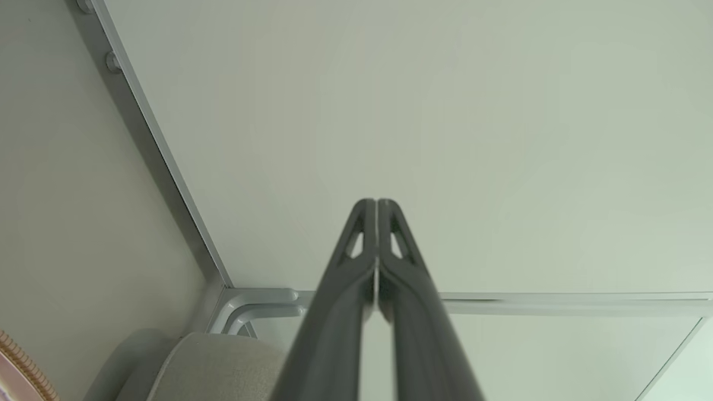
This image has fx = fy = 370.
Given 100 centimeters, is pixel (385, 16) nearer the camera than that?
yes
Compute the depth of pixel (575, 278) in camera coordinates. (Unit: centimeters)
Somewhere near 75.2 centimeters.
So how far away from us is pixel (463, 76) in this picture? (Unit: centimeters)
Close to 52.6 centimeters.
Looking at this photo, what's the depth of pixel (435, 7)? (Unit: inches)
18.7 inches or so.
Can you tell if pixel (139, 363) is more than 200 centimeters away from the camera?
no
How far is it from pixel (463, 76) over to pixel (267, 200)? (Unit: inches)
My estimate is 16.4 inches.
